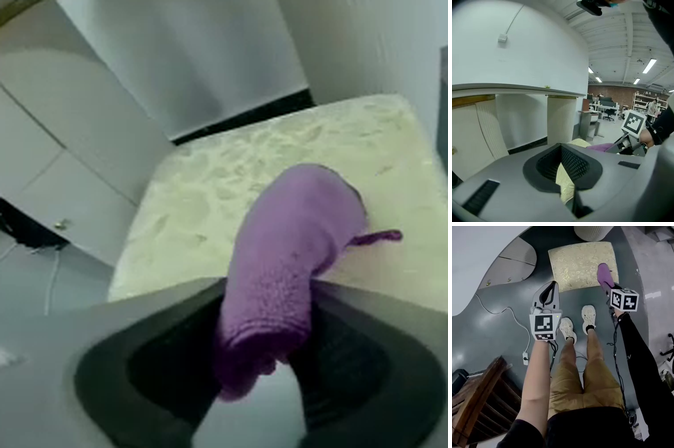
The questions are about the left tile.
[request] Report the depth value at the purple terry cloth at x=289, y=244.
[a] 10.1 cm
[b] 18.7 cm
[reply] a
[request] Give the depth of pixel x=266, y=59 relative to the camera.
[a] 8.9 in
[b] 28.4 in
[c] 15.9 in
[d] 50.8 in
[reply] b
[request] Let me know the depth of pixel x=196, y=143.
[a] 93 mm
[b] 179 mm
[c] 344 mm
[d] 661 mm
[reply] c
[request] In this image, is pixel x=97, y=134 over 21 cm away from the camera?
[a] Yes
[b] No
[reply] a
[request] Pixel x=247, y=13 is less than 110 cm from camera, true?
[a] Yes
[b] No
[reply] a
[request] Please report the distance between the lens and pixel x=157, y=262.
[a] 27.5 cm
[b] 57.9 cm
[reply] a
